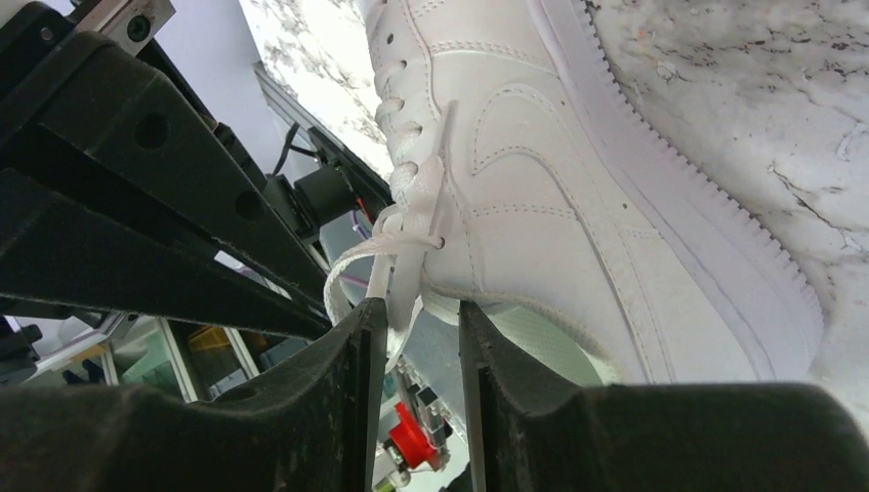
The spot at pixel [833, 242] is 0 mm above the table.
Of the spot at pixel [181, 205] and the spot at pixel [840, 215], the spot at pixel [181, 205] is higher.
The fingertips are 115 mm off the table.
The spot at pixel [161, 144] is 157 mm above the table.
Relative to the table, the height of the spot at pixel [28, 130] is 174 mm.
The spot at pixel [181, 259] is 167 mm above the table.
